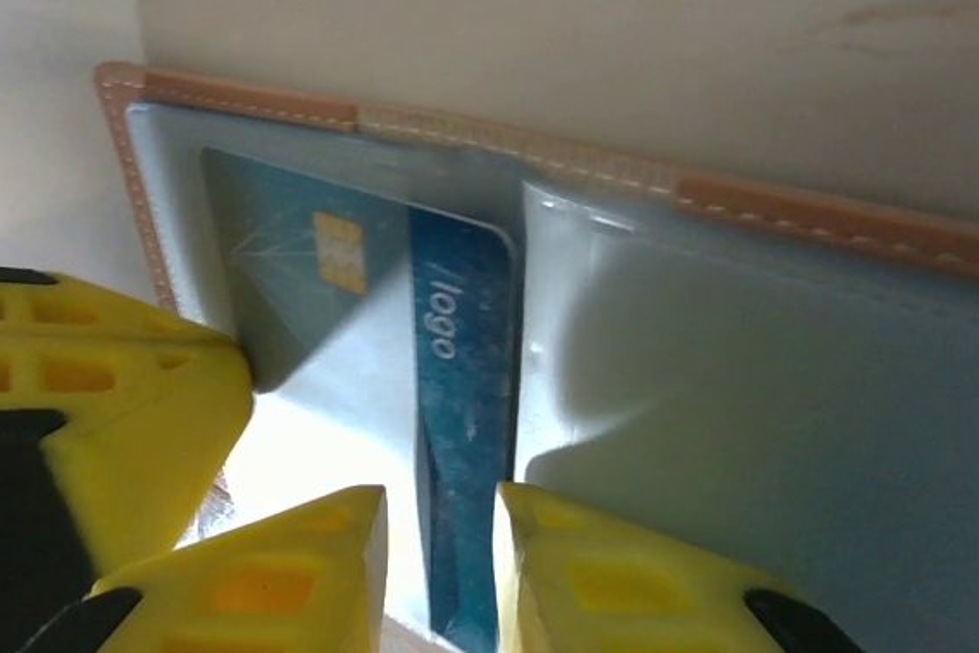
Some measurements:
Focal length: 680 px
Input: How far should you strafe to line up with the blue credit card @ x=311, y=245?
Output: Left: 2.0 cm
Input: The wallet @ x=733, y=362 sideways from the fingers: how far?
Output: Right: 3.1 cm
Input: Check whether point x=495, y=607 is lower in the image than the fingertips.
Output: Yes
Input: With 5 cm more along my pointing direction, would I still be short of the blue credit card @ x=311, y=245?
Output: No
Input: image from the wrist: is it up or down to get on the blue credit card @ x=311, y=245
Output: Up
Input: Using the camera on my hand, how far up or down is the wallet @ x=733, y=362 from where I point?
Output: Up: 3.2 cm
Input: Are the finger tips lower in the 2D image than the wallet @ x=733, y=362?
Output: Yes
